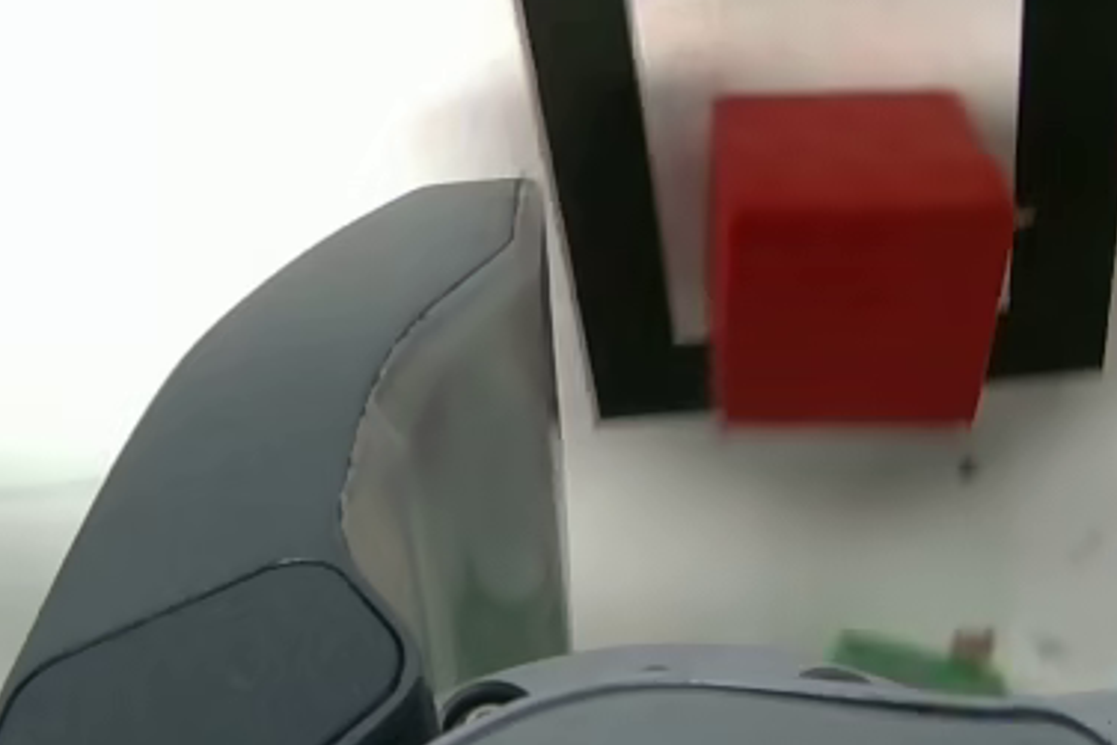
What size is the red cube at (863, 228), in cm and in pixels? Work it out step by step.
Actual size ≈ 5.3 cm
Edges: (863, 96), (863, 422)
Size in pixels = 422 - 96 = 326 px
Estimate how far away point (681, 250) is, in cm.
21.2
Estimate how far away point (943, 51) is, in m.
0.188
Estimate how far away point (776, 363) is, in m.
0.177
